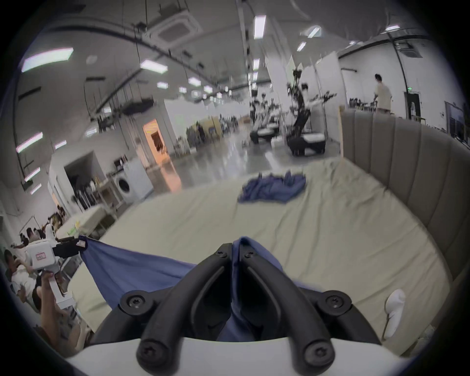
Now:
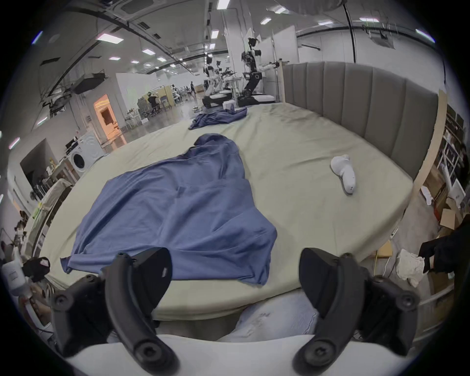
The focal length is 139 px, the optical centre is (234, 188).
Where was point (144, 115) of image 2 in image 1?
[193, 144]
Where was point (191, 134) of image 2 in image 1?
[241, 211]
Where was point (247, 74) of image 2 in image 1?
[295, 110]
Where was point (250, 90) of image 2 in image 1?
[299, 128]
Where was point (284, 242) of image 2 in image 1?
out of view
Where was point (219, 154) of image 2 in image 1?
hidden
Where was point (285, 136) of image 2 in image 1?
[352, 244]
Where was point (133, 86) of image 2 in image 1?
[181, 113]
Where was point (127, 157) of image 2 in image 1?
[170, 223]
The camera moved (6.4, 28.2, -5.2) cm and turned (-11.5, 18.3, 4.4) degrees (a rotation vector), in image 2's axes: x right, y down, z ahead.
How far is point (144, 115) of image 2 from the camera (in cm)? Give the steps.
Same point in image 1: (193, 144)
Lens distortion: too large to triangulate
Depth by eye ≈ 500.1 cm
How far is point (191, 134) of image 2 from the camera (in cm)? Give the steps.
Same point in image 1: (241, 211)
Lens distortion: too large to triangulate
Depth by eye ≈ 68.9 cm
